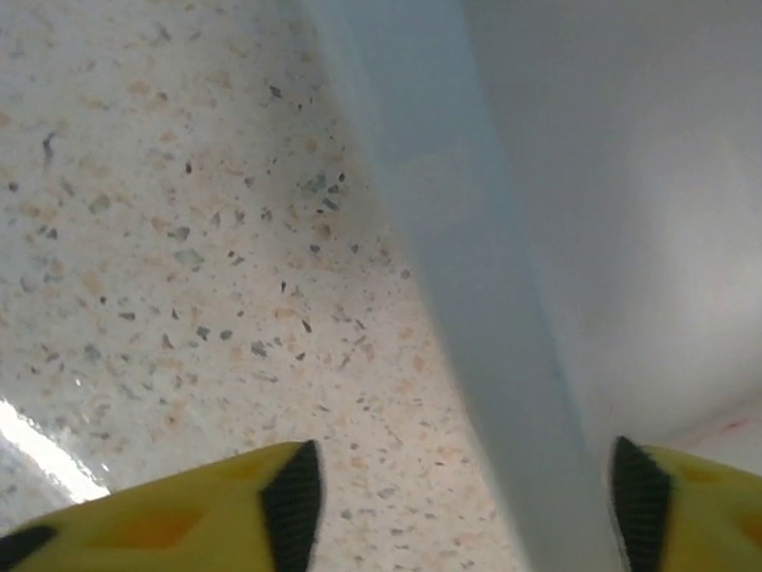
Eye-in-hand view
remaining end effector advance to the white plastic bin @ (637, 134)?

2.7 inches

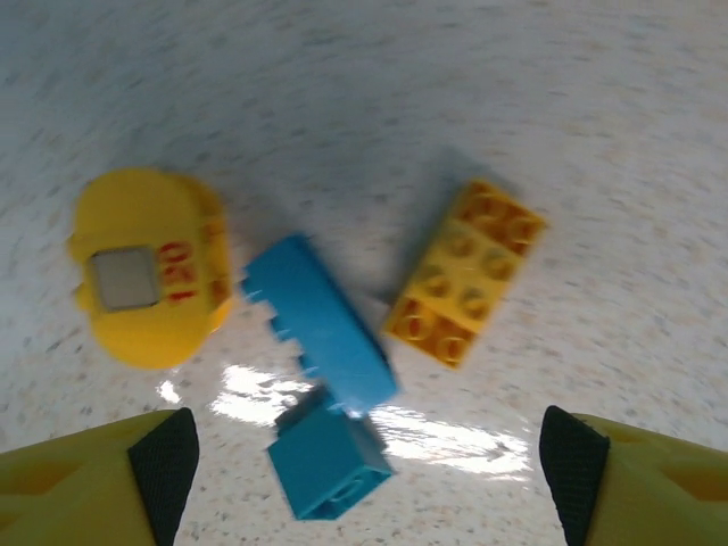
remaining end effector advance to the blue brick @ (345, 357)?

1.9 inches

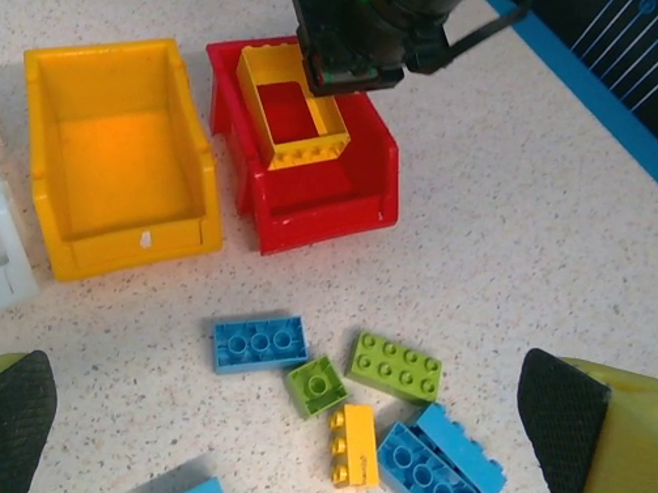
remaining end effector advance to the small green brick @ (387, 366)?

7.9 inches

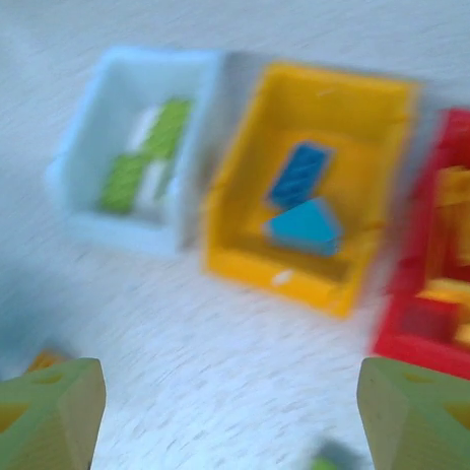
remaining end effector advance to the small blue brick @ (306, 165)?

10.5 inches

